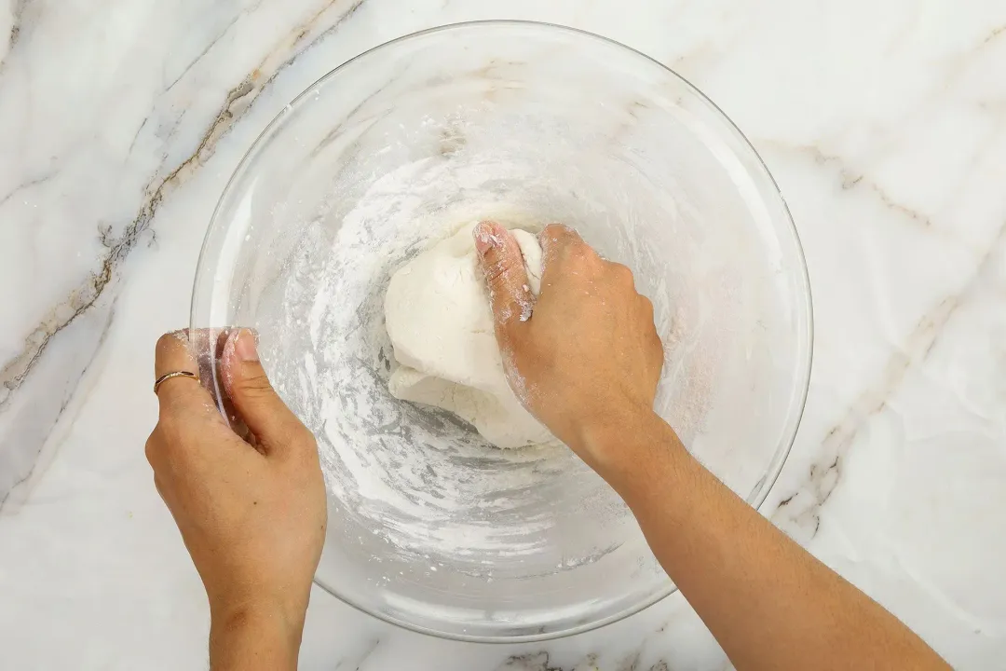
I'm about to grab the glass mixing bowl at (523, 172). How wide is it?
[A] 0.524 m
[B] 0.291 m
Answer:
[B] 0.291 m
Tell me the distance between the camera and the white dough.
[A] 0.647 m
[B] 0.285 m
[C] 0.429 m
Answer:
[C] 0.429 m
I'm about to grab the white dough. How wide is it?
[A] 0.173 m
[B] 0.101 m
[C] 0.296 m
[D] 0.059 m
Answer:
[B] 0.101 m
